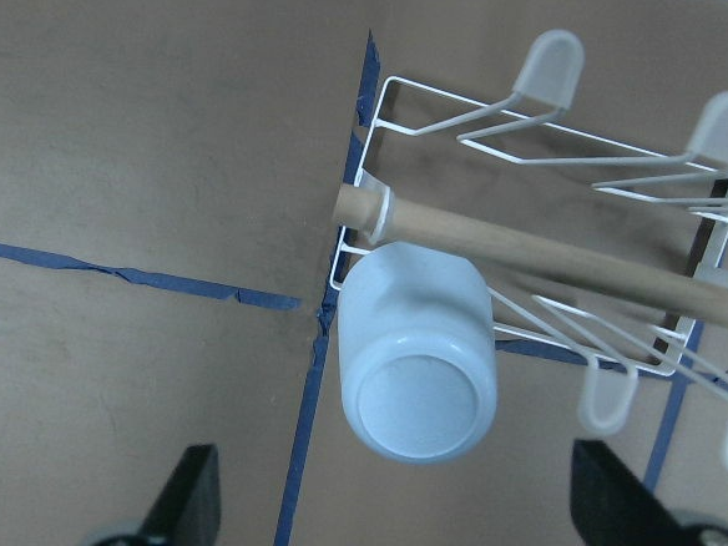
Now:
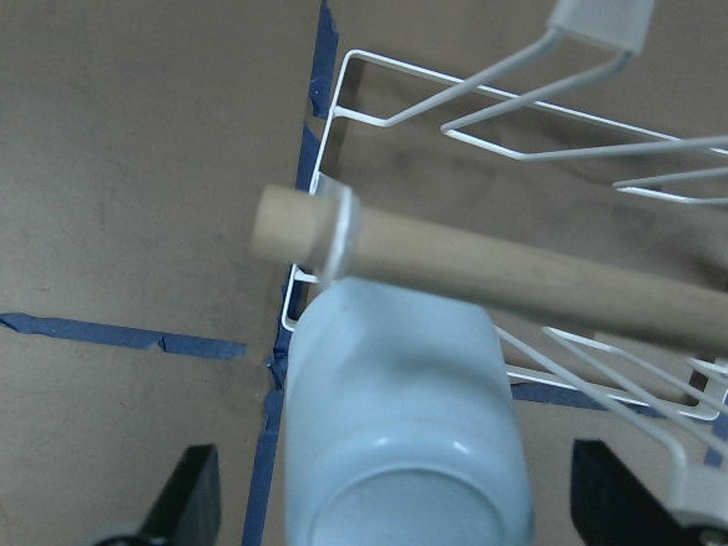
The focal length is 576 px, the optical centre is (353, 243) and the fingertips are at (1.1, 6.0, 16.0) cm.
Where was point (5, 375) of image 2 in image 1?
[119, 315]
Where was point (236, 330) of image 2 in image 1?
[293, 288]
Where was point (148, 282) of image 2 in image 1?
[229, 248]
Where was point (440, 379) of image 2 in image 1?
[442, 308]
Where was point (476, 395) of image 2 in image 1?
[465, 319]
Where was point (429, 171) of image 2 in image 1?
[447, 170]
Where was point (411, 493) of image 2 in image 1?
[420, 371]
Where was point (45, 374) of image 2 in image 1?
[149, 315]
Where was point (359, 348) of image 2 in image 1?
[390, 289]
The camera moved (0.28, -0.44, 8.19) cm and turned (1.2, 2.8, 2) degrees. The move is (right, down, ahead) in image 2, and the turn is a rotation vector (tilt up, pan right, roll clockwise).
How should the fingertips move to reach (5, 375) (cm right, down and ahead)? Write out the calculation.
In image 1: (119, 315)
Lens distortion: small
Corrected for the turn = (119, 315) rotated by (-1.2, -2.8, -2) degrees = (88, 338)
Parallax in x = 88 - 5 = 83 px
Pixels from centre = 88 - 353 = -265 px
Depth = (focal length * move right - pixels from centre * move ahead) / parallax = (576 * 0.28 - (-265) * 8.19) / 83 = (161.28 - (-2170.35)) / 83 = 2331.63 / 83 = 28.1 cm
Right of the camera = (x - centre x) * depth / focal length = (5 - 353) * 28.1 / 576 = -17.0 cm
Down from the camera = (y - centre y) * depth / focal length = (375 - 243) * 28.1 / 576 = 6.4 cm
From the fingertips = (right, down, depth) - fingertips = (-17.0, 6.4, 28.1) - (1.1, 6.0, 16.0) = (-18.1, 0.4, 12.1) cm
Between the fingers? no
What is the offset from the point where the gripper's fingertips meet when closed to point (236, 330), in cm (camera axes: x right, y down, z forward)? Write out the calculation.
In image 1: (293, 288)
Lens distortion: small
Corrected for the turn = (293, 288) rotated by (-1.2, -2.8, -2) degrees = (266, 303)
Parallax in x = 266 - 236 = 30 px
Pixels from centre = 266 - 353 = -87 px
Depth = (focal length * move right - pixels from centre * move ahead) / parallax = (576 * 0.28 - (-87) * 8.19) / 30 = (161.28 - (-712.53)) / 30 = 873.81 / 30 = 29.1 cm
Right of the camera = (x - centre x) * depth / focal length = (236 - 353) * 29.1 / 576 = -5.9 cm
Down from the camera = (y - centre y) * depth / focal length = (330 - 243) * 29.1 / 576 = 4.4 cm
From the fingertips = (right, down, depth) - fingertips = (-5.9, 4.4, 29.1) - (1.1, 6.0, 16.0) = (-7.0, -1.6, 13.1) cm
Between the fingers? no
